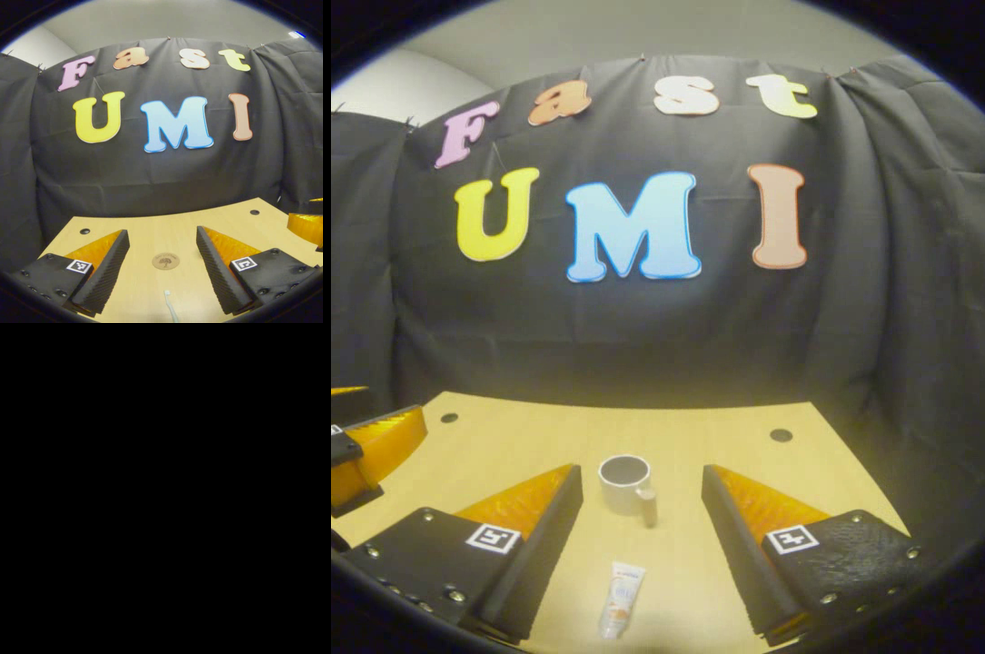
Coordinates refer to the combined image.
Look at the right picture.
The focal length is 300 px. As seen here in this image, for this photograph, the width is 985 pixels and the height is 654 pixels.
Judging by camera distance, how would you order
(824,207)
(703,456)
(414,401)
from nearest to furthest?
(703,456)
(824,207)
(414,401)

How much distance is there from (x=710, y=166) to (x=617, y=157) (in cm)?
23.7

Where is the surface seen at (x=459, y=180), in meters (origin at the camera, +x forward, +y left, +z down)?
(0.711, 0.631, -0.576)

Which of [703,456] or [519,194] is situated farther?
[519,194]

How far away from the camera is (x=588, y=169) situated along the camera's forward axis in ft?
2.240

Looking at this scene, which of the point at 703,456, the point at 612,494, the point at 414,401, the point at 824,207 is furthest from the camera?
the point at 414,401

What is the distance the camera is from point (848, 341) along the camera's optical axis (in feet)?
2.386

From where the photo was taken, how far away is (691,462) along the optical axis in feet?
1.729

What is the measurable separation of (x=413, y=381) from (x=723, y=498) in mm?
1123

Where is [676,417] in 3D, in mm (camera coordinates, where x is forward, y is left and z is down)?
(695, -48, 246)

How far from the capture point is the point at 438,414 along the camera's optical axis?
2.135ft

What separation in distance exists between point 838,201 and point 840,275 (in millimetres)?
234

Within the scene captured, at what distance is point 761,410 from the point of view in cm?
71.3

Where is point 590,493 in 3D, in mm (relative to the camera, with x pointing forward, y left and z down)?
(433, 112, 322)

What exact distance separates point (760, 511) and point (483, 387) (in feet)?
3.311

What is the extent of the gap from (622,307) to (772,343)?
1.346 feet

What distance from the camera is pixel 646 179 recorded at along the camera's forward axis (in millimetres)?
672

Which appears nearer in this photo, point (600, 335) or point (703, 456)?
point (703, 456)

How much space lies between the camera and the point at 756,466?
0.499 m

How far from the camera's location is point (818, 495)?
39.0cm

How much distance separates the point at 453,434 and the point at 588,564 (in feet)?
1.673

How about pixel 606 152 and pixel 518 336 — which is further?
pixel 518 336

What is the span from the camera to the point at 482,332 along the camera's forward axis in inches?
32.27
